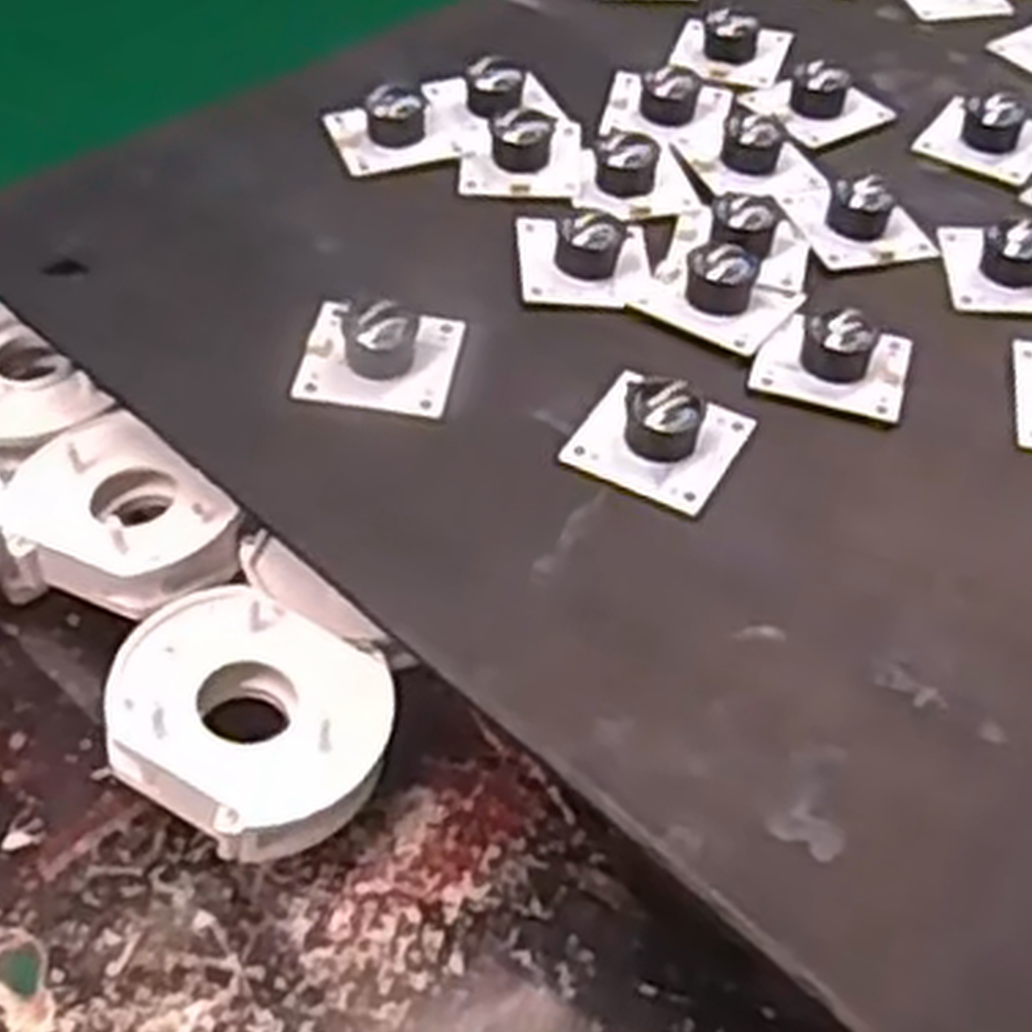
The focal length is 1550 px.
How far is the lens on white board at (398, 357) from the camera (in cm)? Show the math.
Opposite edges: (305, 344), (456, 369)
Real size ≈ 4.5 cm
Size in the image = √((456 − 305)² + (369 − 344)²) = 153 px
Depth = focal length × real size / size in the image = 1550 × 4.5 / 153 = 45.6 cm
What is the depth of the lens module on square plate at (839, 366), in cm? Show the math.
Opposite edges: (756, 352), (906, 388)
Real size ≈ 4.6 cm
Size in the image = √((906 − 756)² + (388 − 352)²) = 154 px
Depth = focal length × real size / size in the image = 1550 × 4.6 / 154 = 46.3 cm
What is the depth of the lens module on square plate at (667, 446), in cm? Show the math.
Opposite edges: (592, 407), (724, 477)
Real size ≈ 4.2 cm
Size in the image = √((724 − 592)² + (477 − 407)²) = 149 px
Depth = focal length × real size / size in the image = 1550 × 4.2 / 149 = 43.7 cm
